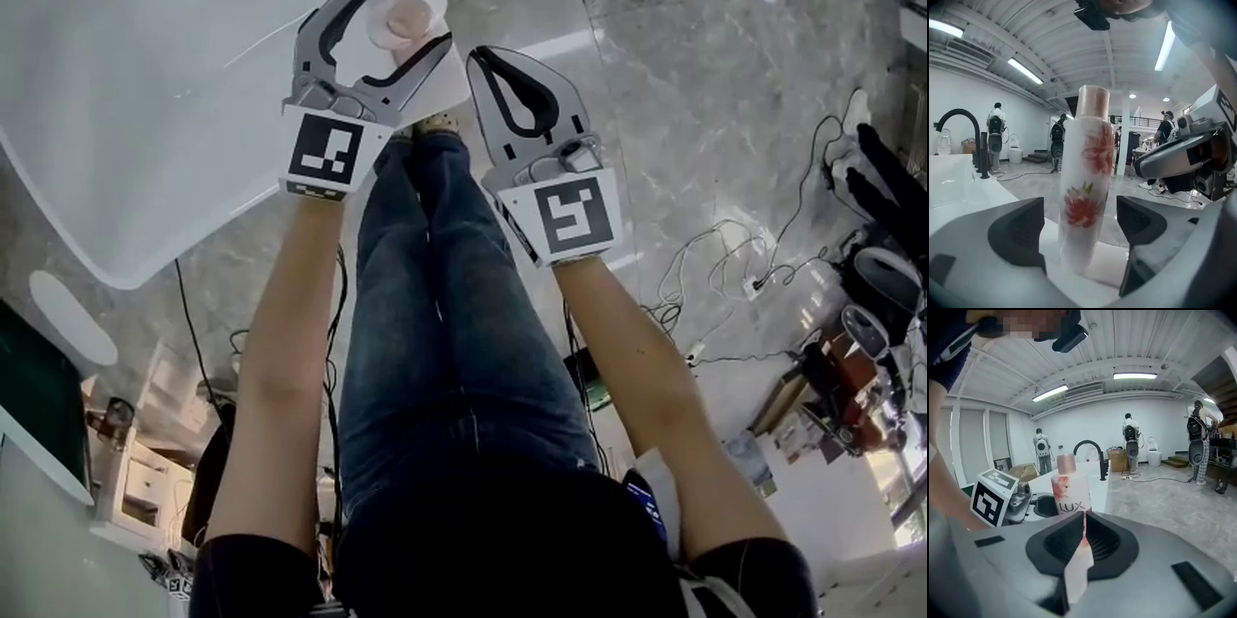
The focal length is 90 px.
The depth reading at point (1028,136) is 366 centimetres.
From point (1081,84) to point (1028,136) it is 302 centimetres.
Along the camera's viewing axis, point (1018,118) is 302 centimetres out.
